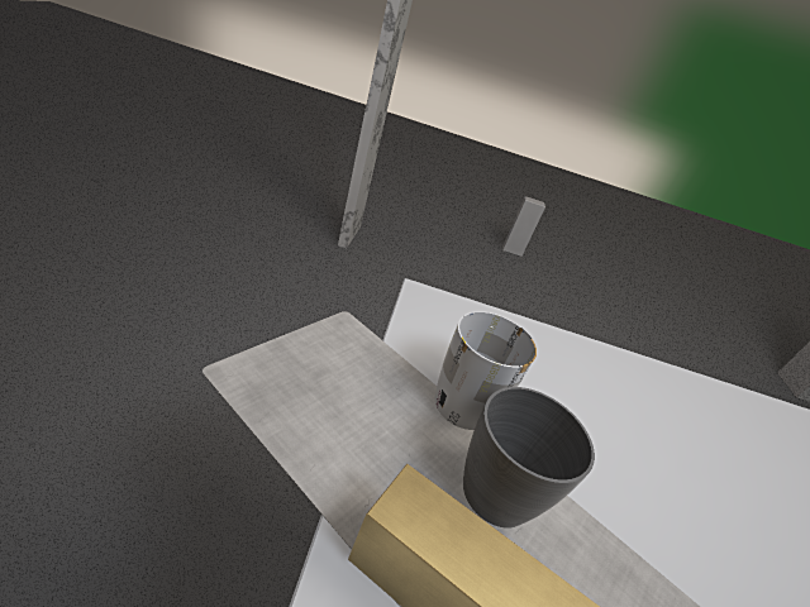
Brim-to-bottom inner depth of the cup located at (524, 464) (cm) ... 9.5 centimetres
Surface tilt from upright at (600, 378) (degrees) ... 90°
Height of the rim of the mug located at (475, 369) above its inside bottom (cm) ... 10.1 centimetres
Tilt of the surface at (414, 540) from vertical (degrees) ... 90°
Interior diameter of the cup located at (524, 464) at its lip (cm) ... 9.4 centimetres
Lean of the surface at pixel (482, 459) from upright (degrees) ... 5°
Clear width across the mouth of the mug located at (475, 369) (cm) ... 8.3 centimetres
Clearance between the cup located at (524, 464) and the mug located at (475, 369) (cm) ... 1.7 centimetres
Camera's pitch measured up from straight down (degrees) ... 56°
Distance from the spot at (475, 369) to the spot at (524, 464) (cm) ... 11.2 centimetres
